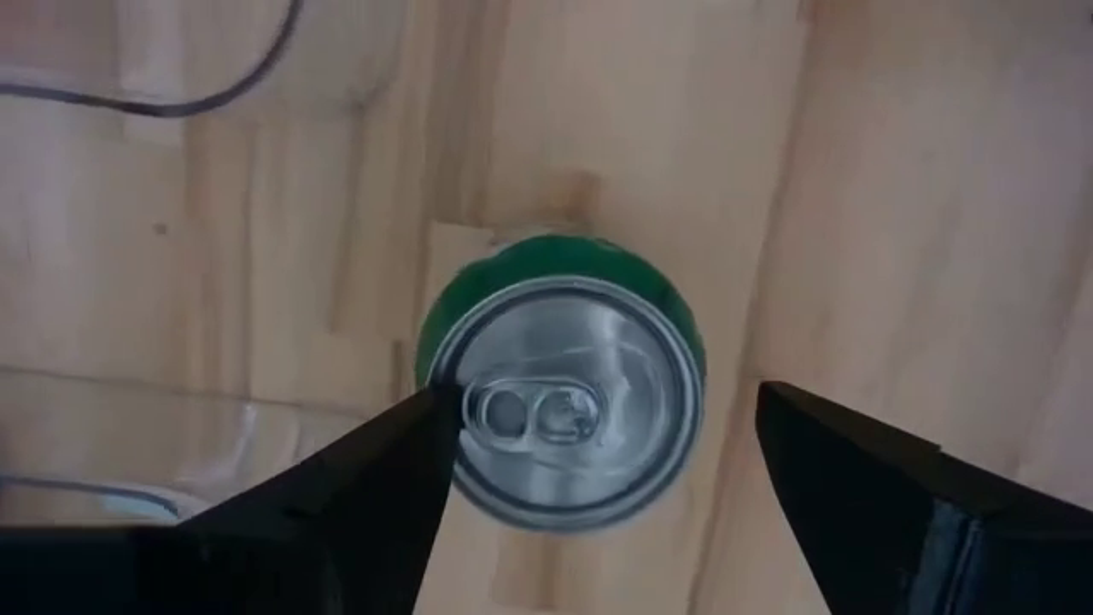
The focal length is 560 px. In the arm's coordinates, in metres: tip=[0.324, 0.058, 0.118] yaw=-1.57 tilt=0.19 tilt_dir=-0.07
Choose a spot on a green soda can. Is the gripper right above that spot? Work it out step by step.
Green soda can: at (559, 332)
Where the gripper would land: (601, 407)
Offset right in the image ~ -0.009 m
Offset up in the image ~ 0.015 m
Image right, in the arm's axes = (cos(yaw), sin(yaw)) = (cos(-1.57), sin(-1.57)) = (0.001, -1.000)
Image up, in the arm's axes = (-sin(yaw), cos(yaw)) = (1.000, 0.001)
Move = offset right * image right + offset up * image up = -0.009 * (0.001, -1.000) + 0.015 * (1.000, 0.001) = (0.015, 0.009) m
Goal = tip + move = (0.324, 0.058) + (0.015, 0.009) = (0.339, 0.067) m
Length of the move = sqrt(0.015**2 + 0.009**2) = 0.017 m
Lined up (within 0.02 m)? 0.017 < 0.02, so yes
